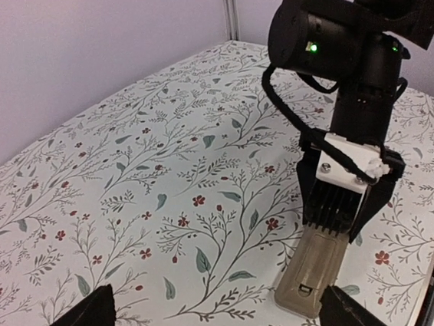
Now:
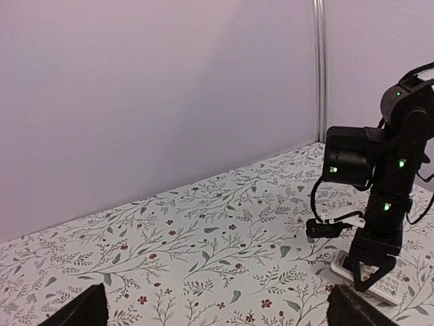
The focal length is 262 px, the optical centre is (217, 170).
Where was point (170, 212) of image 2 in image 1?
[78, 135]
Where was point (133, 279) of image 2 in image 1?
[48, 216]
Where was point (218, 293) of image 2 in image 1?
[141, 202]
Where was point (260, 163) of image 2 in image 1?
[169, 67]
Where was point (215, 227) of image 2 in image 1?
[127, 135]
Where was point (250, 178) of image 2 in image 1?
[160, 82]
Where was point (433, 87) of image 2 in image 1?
out of view
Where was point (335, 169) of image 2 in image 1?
moved
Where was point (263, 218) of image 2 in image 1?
[179, 115]
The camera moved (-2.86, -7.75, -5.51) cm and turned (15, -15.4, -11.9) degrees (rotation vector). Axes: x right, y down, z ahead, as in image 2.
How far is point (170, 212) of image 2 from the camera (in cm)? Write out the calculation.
Same point in image 1: (78, 135)
Lens distortion: too large to triangulate
Depth by eye ≈ 60.4 cm
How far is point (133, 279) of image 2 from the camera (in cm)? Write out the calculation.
Same point in image 1: (48, 216)
Lens distortion: too large to triangulate
Depth by eye ≈ 42.4 cm
